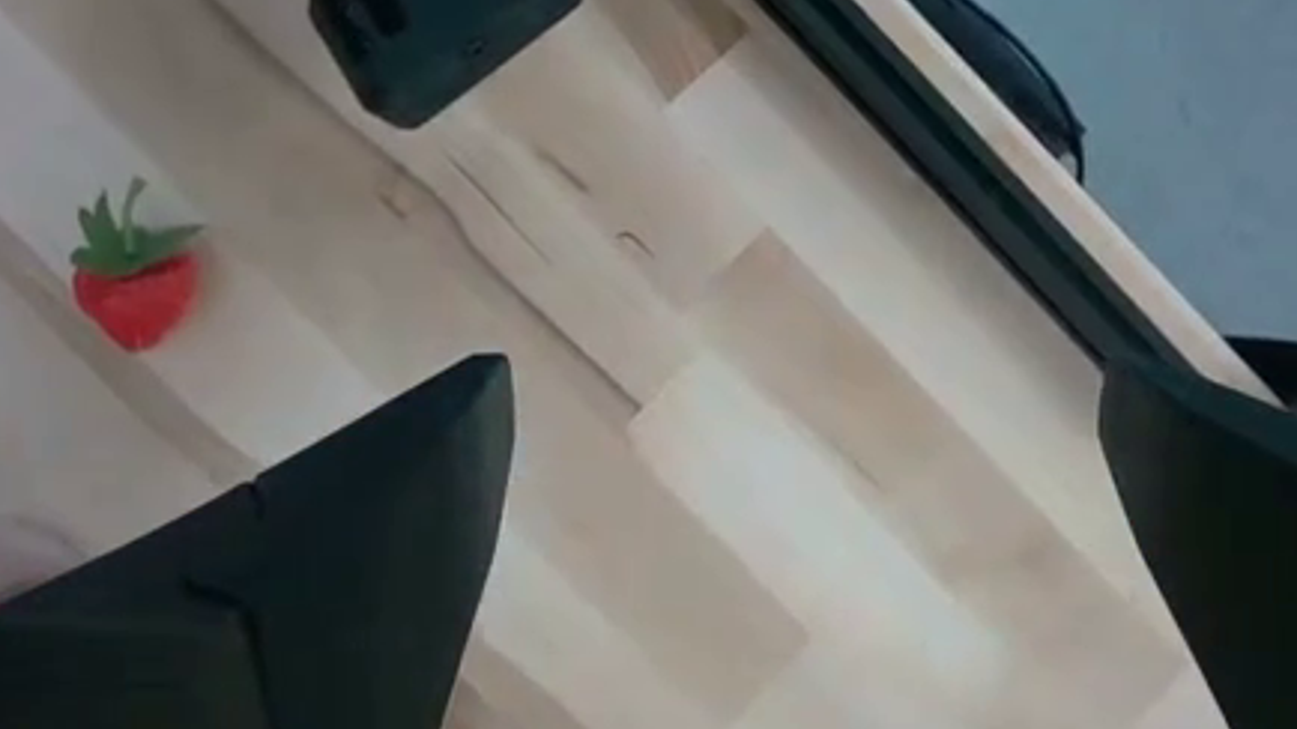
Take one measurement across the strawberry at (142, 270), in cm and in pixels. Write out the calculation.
Actual span ≈ 4.3 cm
Endpoints: (82, 210), (183, 312)
Span in the image = sqrt((183 - 82)^2 + (312 - 210)^2) = 144 px
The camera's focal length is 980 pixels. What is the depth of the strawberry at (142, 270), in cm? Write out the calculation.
Distance = focal length * actual span / span in the image = 980 * 4.3 / 144 = 29.3 cm
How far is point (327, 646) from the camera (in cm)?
6.5
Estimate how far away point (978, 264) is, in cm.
35.4
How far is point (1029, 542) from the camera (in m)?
0.348
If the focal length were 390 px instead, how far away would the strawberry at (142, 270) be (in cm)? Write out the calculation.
Distance = focal length * actual span / span in the image = 390 * 4.3 / 144 = 11.6 cm
